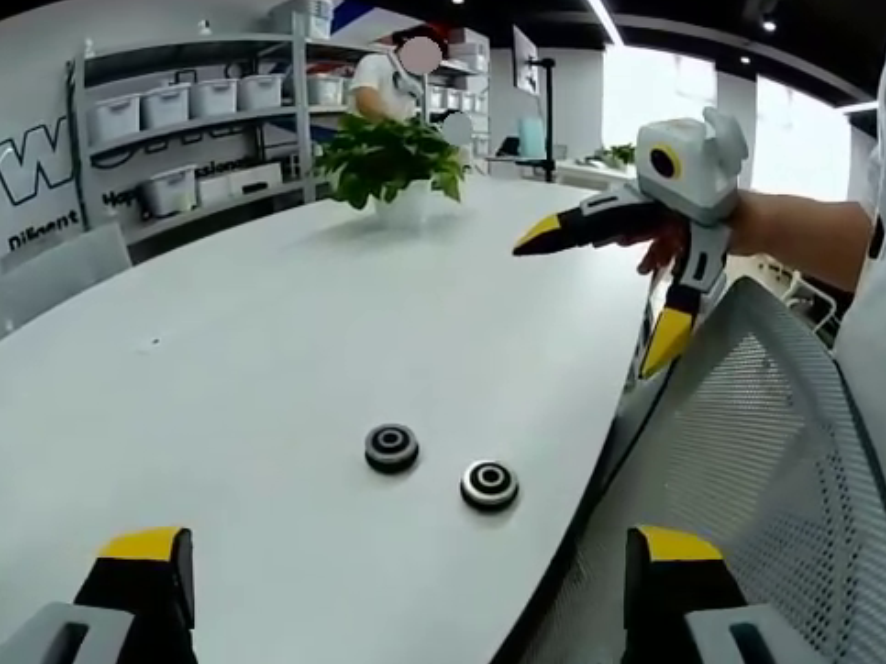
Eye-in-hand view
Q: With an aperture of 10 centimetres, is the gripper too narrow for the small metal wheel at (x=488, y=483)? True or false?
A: False.
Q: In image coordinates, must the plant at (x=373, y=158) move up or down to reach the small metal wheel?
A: down
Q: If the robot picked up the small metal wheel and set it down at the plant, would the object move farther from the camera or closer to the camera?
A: farther
